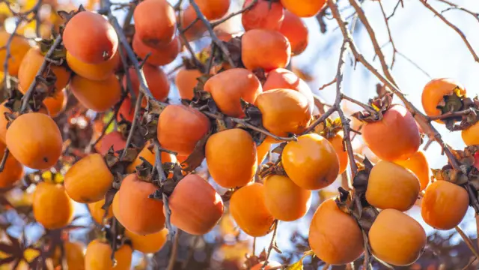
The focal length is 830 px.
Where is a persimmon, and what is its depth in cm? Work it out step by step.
Location: (334, 235)
Edges: (320, 204), (348, 262)
Size in pixels = sqrt((348 - 320)^2 + (262 - 204)^2) = 64 px
True size: about 6.7 cm
Distance from the camera = focal length * true size / size in pixels = 830 * 6.7 / 64 = 86.9 cm
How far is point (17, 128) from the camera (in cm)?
98.4
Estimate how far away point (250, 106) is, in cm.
90.3
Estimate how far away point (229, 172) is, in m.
0.891
